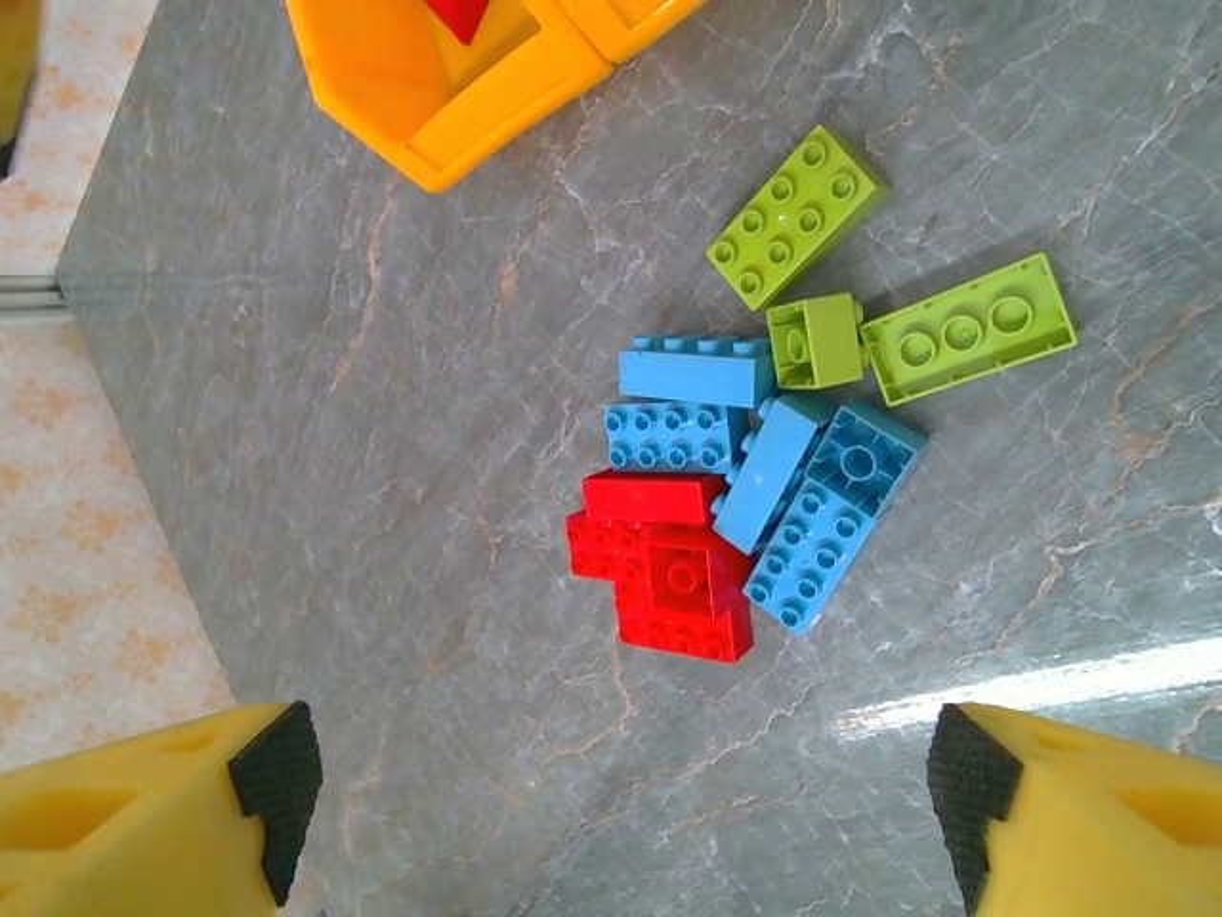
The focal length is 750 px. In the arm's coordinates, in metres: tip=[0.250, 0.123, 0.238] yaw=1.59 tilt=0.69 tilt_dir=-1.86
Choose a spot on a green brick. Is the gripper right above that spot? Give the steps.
Green brick: at (1003, 319)
Spot straight below the gripper: (1009, 422)
Offset right in the picture ≈ -0.004 m
Offset up in the picture ≈ 0.036 m
Picture right, in the arm's axes = (cos(yaw), sin(yaw)) = (cos(1.59), sin(1.59)) = (-0.019, 1.000)
Picture up, in the arm's axes = (-sin(yaw), cos(yaw)) = (-1.000, -0.019)
Move = offset right × picture right + offset up × picture up = -0.004 × (-0.019, 1.000) + 0.036 × (-1.000, -0.019) = (-0.036, -0.005) m
Goal = tip + move = (0.250, 0.123) + (-0.036, -0.005) = (0.214, 0.118) m
Distance to move = √((-0.036)² + (-0.005)²) = 0.036 m
Lined up (within 0.02 m)? 0.036 ≥ 0.02, so no
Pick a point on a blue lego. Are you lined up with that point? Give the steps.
Blue lego: at (707, 371)
Spot straight below the gripper: (1009, 422)
Offset right in the picture ≈ -0.104 m
Offset up in the picture ≈ 0.012 m
Picture right, in the arm's axes = (cos(yaw), sin(yaw)) = (cos(1.59), sin(1.59)) = (-0.019, 1.000)
Picture up, in the arm's axes = (-sin(yaw), cos(yaw)) = (-1.000, -0.019)
Move = offset right × picture right + offset up × picture up = -0.104 × (-0.019, 1.000) + 0.012 × (-1.000, -0.019) = (-0.010, -0.104) m
Goal = tip + move = (0.250, 0.123) + (-0.010, -0.104) = (0.240, 0.019) m
Distance to move = √((-0.010)² + (-0.104)²) = 0.104 m
Lined up (within 0.02 m)? 0.104 ≥ 0.02, so no
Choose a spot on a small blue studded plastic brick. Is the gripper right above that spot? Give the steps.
Small blue studded plastic brick: at (652, 434)
Spot straight below the gripper: (1009, 422)
Offset right in the picture ≈ -0.138 m
Offset up in the picture ≈ -0.021 m
Picture right, in the arm's axes = (cos(yaw), sin(yaw)) = (cos(1.59), sin(1.59)) = (-0.019, 1.000)
Picture up, in the arm's axes = (-sin(yaw), cos(yaw)) = (-1.000, -0.019)
Move = offset right × picture right + offset up × picture up = -0.138 × (-0.019, 1.000) + (-0.021) × (-1.000, -0.019) = (0.024, -0.138) m
Goal = tip + move = (0.250, 0.123) + (0.024, -0.138) = (0.274, -0.015) m
Distance to move = √(0.024² + (-0.138)²) = 0.140 m
Lined up (within 0.02 m)? 0.140 ≥ 0.02, so no
